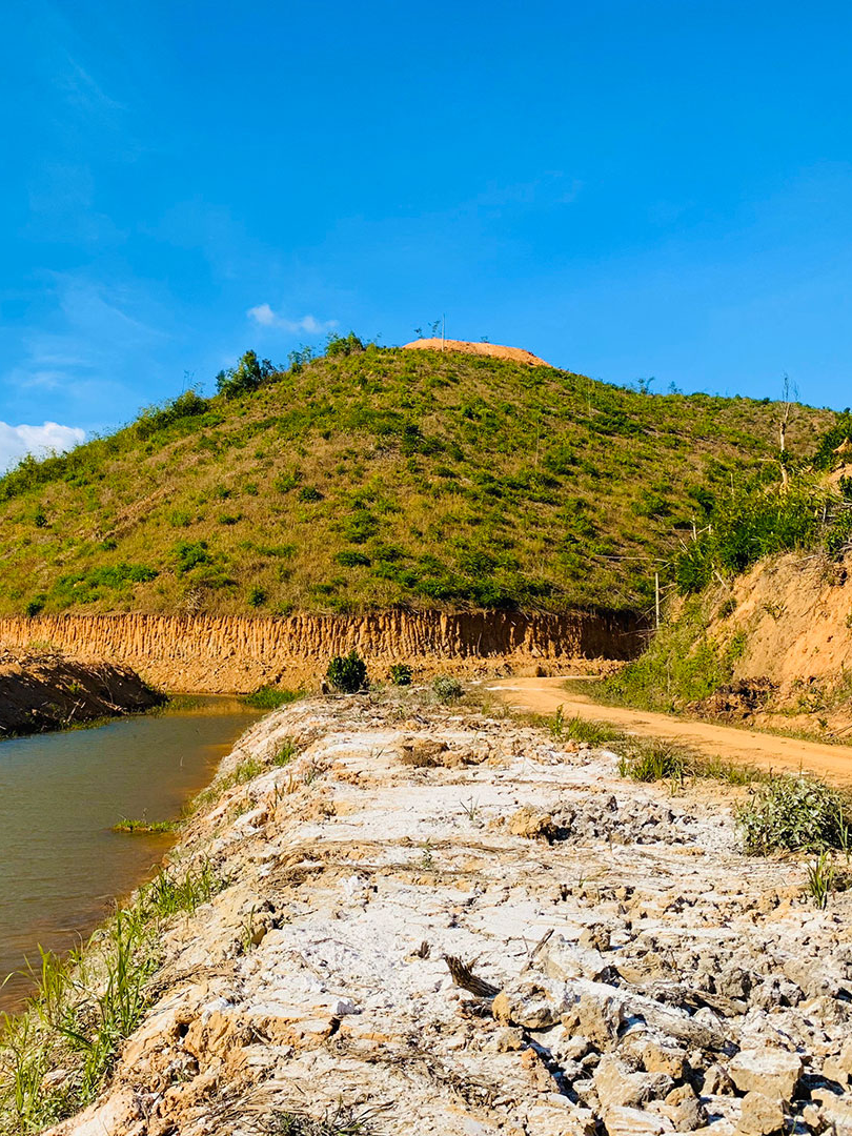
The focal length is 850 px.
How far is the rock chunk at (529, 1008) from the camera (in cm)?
382.2
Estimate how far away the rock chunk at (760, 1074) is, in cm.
323.8
